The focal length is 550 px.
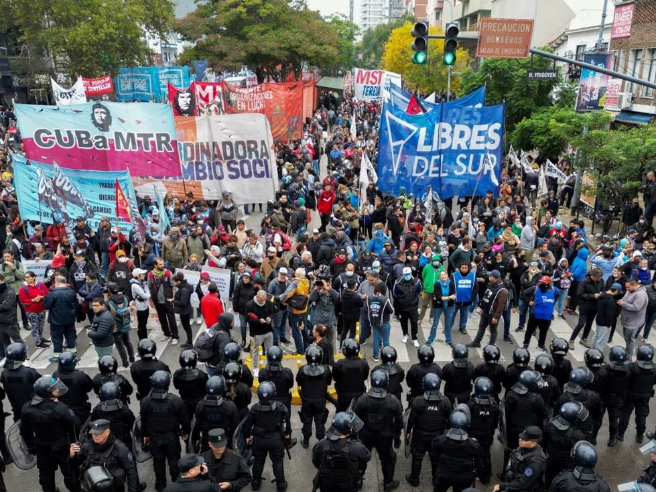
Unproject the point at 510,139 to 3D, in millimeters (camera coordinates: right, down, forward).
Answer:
(7018, -4101, 21218)

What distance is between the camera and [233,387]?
618 centimetres

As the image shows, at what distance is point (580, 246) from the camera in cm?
1072

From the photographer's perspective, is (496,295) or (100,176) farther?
(100,176)

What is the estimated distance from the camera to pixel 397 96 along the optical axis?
13984 mm

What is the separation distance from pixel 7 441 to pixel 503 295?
280 inches

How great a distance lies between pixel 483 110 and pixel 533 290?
4859 mm

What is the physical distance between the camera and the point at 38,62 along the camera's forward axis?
130 feet

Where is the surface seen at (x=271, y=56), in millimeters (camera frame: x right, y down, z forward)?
(-4343, -14601, 42576)

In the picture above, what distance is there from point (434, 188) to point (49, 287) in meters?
8.58

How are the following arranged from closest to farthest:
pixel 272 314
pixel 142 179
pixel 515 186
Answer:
pixel 272 314 → pixel 142 179 → pixel 515 186

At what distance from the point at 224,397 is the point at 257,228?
1099 cm

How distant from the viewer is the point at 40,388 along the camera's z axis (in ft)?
18.0

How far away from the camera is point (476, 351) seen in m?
9.50

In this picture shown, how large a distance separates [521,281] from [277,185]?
244 inches

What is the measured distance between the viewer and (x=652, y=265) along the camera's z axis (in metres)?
10.6

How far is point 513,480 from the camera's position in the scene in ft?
16.4

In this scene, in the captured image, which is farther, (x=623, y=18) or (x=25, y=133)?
(x=623, y=18)

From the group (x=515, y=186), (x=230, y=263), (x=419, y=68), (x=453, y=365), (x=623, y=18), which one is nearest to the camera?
(x=453, y=365)

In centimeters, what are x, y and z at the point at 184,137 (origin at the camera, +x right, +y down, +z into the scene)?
(-329, -248, 1264)

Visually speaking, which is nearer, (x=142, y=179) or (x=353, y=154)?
(x=142, y=179)

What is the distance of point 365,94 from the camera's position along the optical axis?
27.6 m

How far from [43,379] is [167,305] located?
13.0ft
